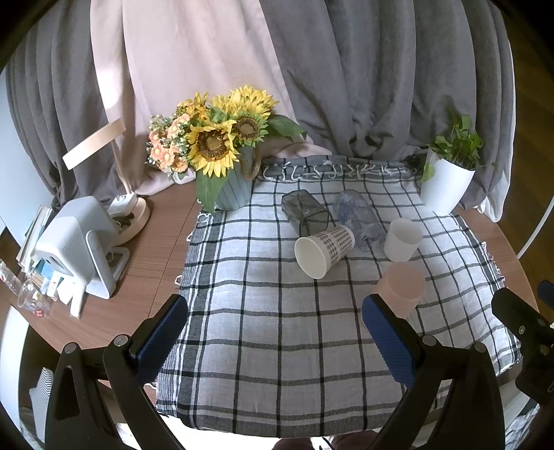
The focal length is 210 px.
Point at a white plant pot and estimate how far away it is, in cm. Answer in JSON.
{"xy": [445, 187], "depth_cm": 37.3}
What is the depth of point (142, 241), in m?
0.45
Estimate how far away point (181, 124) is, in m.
0.28
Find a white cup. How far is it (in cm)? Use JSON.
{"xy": [402, 239], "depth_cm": 31.1}
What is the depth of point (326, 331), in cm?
28.2
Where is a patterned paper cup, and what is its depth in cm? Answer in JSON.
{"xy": [324, 249], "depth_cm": 30.7}
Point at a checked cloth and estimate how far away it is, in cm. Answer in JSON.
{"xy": [263, 312], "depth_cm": 31.3}
